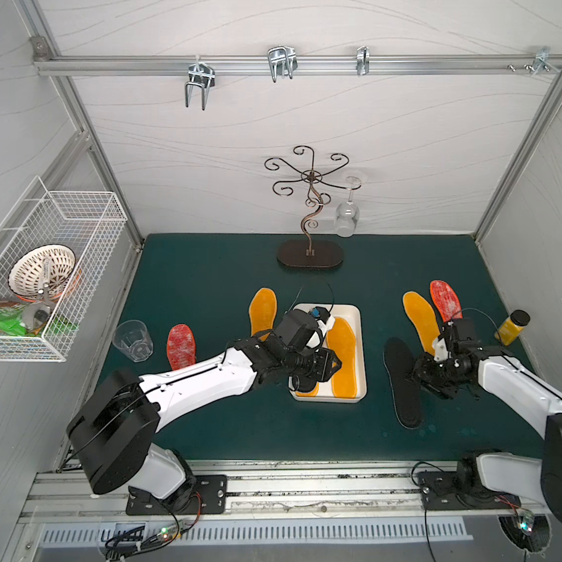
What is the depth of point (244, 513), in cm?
73.6
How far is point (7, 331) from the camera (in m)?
0.545
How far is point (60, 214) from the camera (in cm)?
81.7
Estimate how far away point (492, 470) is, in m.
0.617
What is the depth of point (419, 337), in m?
0.996
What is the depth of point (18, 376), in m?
0.730
